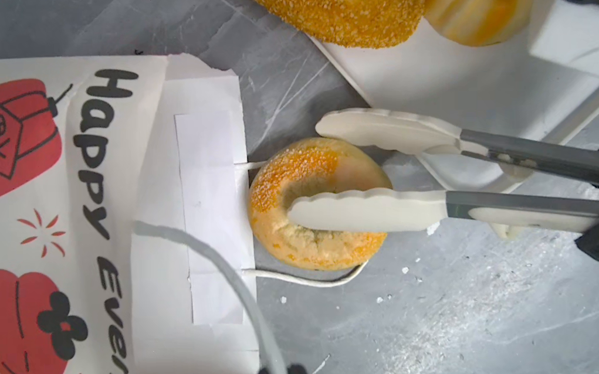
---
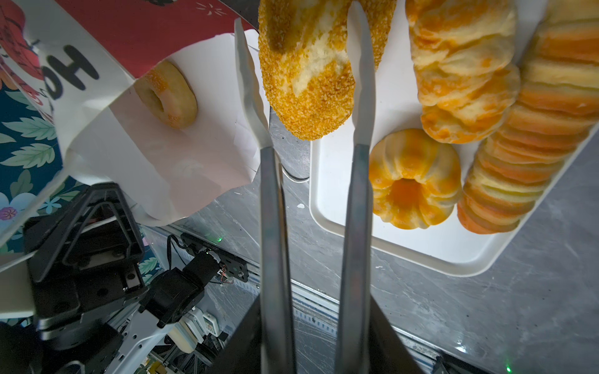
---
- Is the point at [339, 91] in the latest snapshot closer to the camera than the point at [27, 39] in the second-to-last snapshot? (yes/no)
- yes
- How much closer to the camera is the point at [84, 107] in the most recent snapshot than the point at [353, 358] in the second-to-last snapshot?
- 185 mm
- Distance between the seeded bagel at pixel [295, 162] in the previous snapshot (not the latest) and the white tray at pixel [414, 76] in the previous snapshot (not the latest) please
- ~106 mm
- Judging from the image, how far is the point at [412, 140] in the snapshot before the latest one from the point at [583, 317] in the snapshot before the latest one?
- ~174 mm
